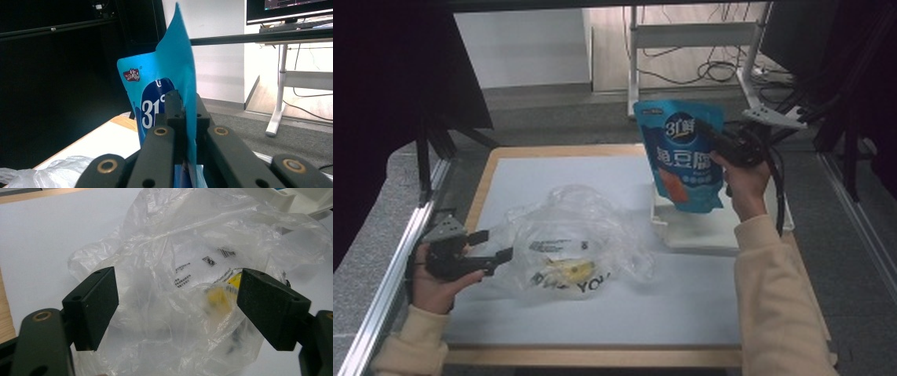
Along the camera's viewing axis, point 71,313 is 0.072 m out.
Along the camera's viewing axis, point 53,229 is 0.282 m out.
Along the camera's viewing axis, point 92,208 is 0.330 m out.
Along the camera's viewing axis, the printed label at pixel 184,277 is 0.249 m out.
Along the camera's viewing axis, point 300,315 is 0.070 m out.
Along the camera's viewing axis, point 211,246 is 0.286 m out.
